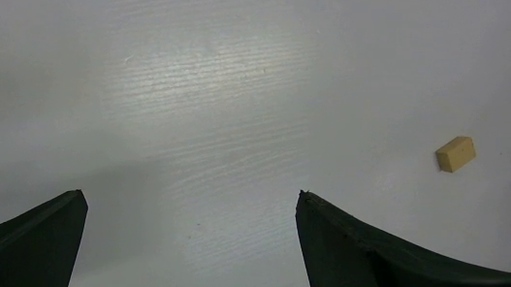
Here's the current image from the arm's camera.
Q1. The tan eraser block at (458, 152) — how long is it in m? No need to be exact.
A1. 0.04 m.

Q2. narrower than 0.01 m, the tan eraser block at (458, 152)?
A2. No.

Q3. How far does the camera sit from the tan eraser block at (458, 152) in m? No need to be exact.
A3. 0.35 m.

